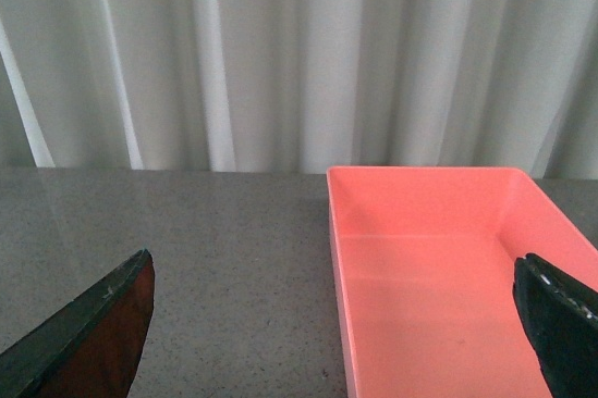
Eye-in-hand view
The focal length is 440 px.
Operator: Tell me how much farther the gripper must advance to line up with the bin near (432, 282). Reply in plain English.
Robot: The approach-axis offset between the TCP and the bin near (432, 282) is 28.5 centimeters.
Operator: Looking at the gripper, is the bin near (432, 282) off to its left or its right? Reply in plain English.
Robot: Relative to the end effector, the bin near (432, 282) falls on the right.
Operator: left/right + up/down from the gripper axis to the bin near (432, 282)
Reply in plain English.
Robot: To center the bin near (432, 282) on the tool axis, the gripper moves 15.2 centimeters to the right and 29.0 centimeters down.
